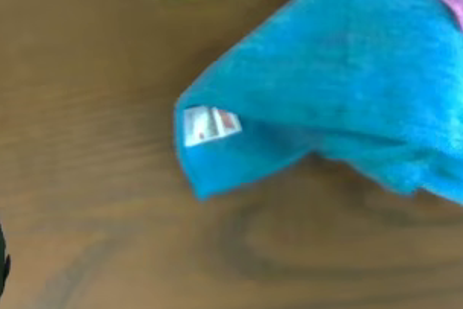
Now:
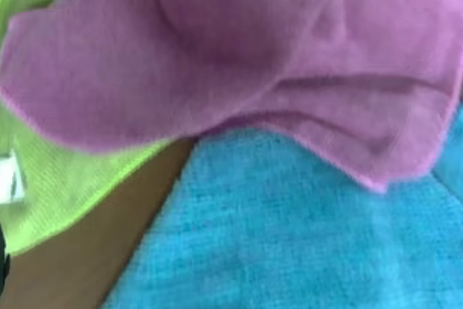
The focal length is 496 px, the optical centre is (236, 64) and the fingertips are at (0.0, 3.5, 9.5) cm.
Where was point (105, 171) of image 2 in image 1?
out of view
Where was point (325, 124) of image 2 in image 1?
out of view
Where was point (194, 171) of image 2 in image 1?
out of view
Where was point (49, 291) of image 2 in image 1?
[192, 33]
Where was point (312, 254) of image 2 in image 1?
[404, 48]
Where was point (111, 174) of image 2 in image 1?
out of view
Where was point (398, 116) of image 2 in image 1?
out of view
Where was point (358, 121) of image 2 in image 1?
out of view
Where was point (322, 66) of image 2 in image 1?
out of view
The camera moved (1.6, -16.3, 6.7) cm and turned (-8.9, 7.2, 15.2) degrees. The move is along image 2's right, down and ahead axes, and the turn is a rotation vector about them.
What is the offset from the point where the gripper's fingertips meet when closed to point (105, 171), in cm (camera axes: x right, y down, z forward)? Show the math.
Match in image 1: out of view, so can't triangulate
Depth ≈ 24.3 cm
Right of the camera = (x − centre x) × depth / focal length = (105 − 236) × 24.3 / 496 = -6.4 cm
Down from the camera = (y − centre y) × depth / focal length = (171 − 64) × 24.3 / 496 = 5.2 cm
From the fingertips = (right, down, depth) − fingertips = (-6.4, 5.2, 24.3) − (0.0, 3.5, 9.5) = (-6.4, 1.7, 14.8) cm
Between the fingers? no
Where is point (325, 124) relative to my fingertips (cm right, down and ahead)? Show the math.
Match in image 1: out of view, so can't triangulate
Depth ≈ 24.7 cm
Right of the camera = (x − centre x) × depth / focal length = (325 − 236) × 24.7 / 496 = 4.4 cm
Down from the camera = (y − centre y) × depth / focal length = (124 − 64) × 24.7 / 496 = 3.0 cm
From the fingertips = (right, down, depth) − fingertips = (4.4, 3.0, 24.7) − (0.0, 3.5, 9.5) = (4.4, -0.5, 15.2) cm
Between the fingers? no
